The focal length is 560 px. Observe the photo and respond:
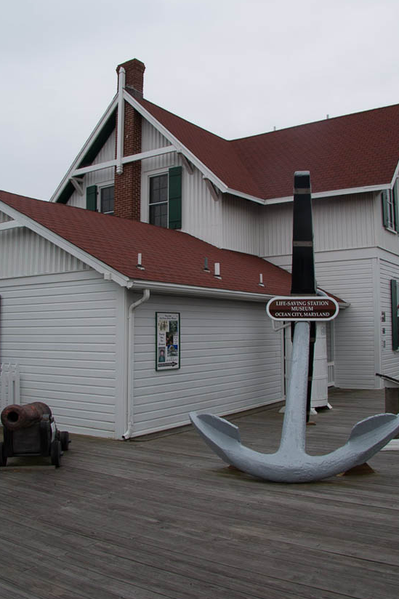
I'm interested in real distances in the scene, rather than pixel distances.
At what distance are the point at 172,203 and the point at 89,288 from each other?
683cm

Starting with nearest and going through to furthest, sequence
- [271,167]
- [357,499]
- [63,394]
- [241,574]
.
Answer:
[241,574], [357,499], [63,394], [271,167]

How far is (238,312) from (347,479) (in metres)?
5.83

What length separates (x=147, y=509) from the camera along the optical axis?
571cm

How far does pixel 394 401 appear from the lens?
8.48 meters

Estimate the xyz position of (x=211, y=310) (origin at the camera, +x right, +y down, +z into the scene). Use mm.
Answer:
(231, 222, 11394)

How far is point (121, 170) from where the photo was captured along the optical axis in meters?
16.4

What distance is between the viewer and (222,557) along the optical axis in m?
4.50

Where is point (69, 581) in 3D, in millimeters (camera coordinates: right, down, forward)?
(-928, 2004, 4058)

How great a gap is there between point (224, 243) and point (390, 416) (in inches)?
382

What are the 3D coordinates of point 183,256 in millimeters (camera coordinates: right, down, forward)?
(-348, -922, 12176)

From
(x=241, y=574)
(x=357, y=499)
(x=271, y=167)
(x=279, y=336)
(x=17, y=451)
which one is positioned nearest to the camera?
(x=241, y=574)

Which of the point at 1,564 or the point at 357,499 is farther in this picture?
the point at 357,499

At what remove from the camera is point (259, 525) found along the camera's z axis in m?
5.26

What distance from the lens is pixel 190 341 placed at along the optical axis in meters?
10.7

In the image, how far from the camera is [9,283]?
11.2 m

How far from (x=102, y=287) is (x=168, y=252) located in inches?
109

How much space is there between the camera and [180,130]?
16.6 m

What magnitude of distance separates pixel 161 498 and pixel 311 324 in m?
3.10

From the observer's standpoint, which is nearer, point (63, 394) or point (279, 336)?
point (63, 394)

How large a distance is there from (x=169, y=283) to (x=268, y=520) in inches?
195

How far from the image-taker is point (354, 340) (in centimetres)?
1625
